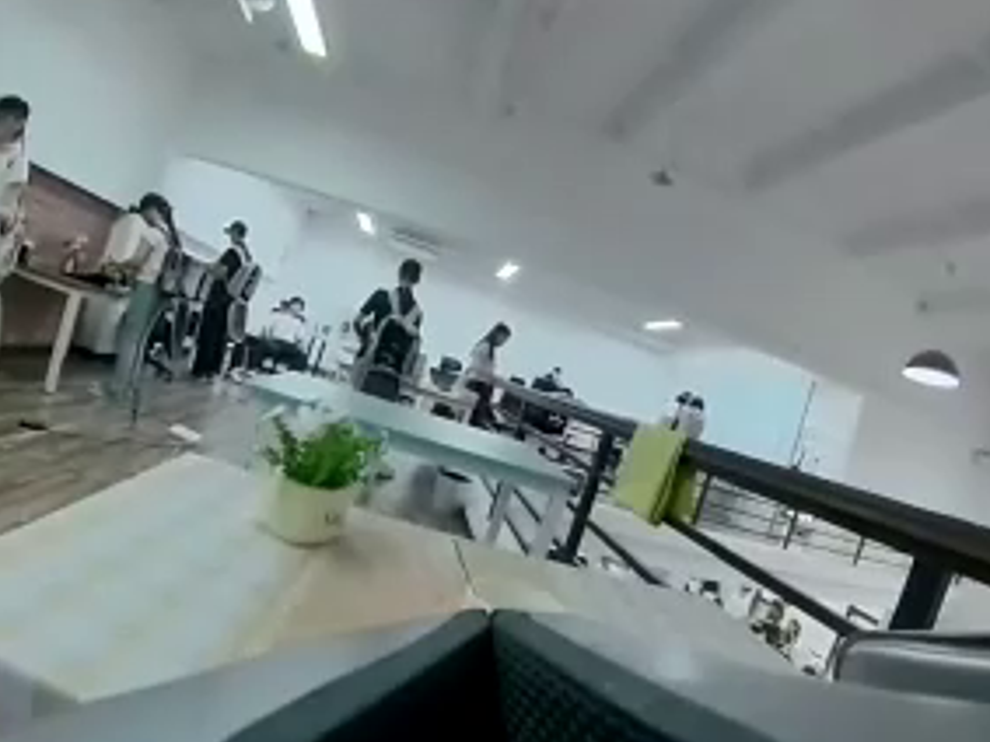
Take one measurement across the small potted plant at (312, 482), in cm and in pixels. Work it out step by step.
True span ~ 11.7 cm
Edge pixels: (272, 480), (363, 485)
Span in pixels = sqrt((363 - 272)**2 + (485 - 480)**2) = 91 px
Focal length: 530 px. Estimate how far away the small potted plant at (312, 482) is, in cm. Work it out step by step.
Distance from the camera = focal length * true span / span in pixels = 530 * 11.7 / 91 = 68.1 cm
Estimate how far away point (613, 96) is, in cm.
382.1
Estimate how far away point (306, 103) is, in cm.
435.6
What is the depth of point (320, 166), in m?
4.455
